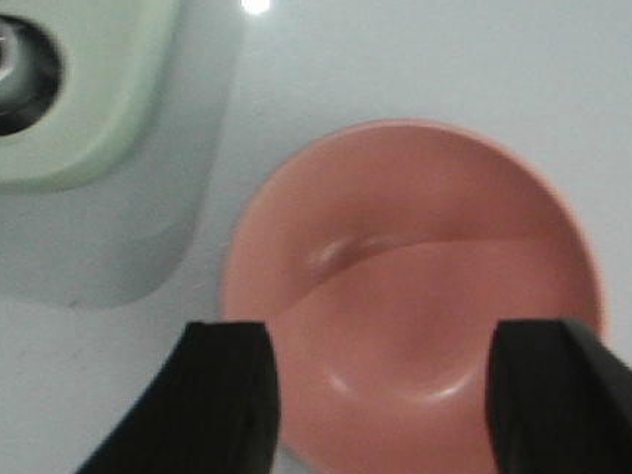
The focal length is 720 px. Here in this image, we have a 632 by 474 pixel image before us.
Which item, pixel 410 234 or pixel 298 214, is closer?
pixel 298 214

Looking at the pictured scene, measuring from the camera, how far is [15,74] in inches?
10.69

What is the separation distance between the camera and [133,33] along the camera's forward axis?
0.289m

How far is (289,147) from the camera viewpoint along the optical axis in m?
0.340

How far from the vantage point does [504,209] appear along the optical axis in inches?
10.80

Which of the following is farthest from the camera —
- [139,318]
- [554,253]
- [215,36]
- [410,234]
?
[215,36]

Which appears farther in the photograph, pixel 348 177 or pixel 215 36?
pixel 215 36

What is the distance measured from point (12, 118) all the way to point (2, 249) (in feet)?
0.254

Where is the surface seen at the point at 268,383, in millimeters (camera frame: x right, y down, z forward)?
(-7, 22, 110)

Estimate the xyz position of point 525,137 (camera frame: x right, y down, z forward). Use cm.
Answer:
(9.8, -4.6, 33.2)

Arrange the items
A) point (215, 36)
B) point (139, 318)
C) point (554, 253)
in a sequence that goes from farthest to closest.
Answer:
point (215, 36) → point (139, 318) → point (554, 253)

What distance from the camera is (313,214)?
0.916ft

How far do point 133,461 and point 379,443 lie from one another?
0.698ft

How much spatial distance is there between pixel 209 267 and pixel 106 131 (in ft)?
0.259

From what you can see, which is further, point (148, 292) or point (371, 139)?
point (148, 292)

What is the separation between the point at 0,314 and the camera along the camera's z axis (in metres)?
0.330

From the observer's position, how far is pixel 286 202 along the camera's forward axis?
27.1 cm

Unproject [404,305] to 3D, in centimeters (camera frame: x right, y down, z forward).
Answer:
(3.7, 2.9, 30.7)

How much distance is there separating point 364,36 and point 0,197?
0.184 metres

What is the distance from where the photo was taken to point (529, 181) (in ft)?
0.862

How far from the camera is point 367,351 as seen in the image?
0.303 metres

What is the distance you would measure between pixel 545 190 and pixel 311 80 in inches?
5.31

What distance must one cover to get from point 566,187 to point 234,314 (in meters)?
0.164
